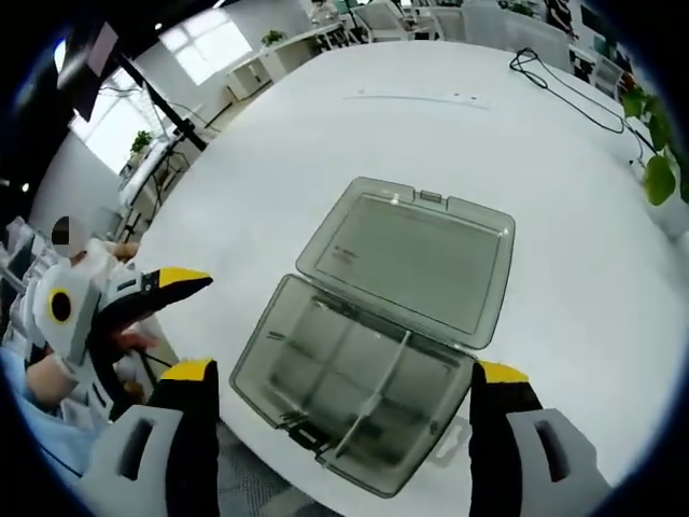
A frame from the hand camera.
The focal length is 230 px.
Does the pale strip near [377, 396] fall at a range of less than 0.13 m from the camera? no
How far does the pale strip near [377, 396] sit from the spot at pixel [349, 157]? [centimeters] Just about 28.6 cm.
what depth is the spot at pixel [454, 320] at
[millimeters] That's 143 mm.
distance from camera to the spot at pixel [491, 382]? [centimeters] I'd estimate 7.5 cm.
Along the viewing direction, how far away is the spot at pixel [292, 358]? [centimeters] About 19.9 cm.
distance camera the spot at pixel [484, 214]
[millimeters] I'd say 165 mm.
